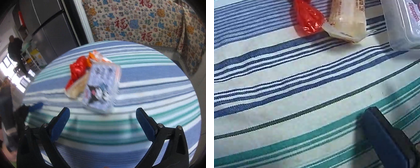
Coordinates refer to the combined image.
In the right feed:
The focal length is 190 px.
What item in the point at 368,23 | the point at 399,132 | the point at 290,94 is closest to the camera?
the point at 399,132

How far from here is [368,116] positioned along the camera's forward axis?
0.376ft

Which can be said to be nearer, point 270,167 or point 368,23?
point 270,167

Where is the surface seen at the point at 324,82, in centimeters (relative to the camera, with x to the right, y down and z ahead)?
(0.5, -0.1, 13.2)

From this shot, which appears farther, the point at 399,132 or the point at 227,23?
the point at 227,23

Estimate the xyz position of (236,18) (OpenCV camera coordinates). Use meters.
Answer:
(-0.072, -0.057, 0.149)

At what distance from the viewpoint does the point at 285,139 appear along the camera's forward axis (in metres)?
0.11

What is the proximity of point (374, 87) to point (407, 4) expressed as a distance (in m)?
0.07

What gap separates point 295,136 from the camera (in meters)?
0.11

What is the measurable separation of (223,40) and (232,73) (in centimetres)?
3.5

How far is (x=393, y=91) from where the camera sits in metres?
0.14

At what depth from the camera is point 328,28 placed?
13.2 cm

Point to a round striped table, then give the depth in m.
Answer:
[226,61], 0.127 m

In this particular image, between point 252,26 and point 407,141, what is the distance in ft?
0.47

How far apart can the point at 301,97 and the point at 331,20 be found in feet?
0.20

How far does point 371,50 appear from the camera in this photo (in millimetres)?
151

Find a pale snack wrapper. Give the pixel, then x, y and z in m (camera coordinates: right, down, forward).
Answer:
(347, 9), at (0.025, -0.056, 0.137)

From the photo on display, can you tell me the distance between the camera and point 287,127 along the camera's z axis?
11.3cm

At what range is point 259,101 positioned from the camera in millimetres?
118
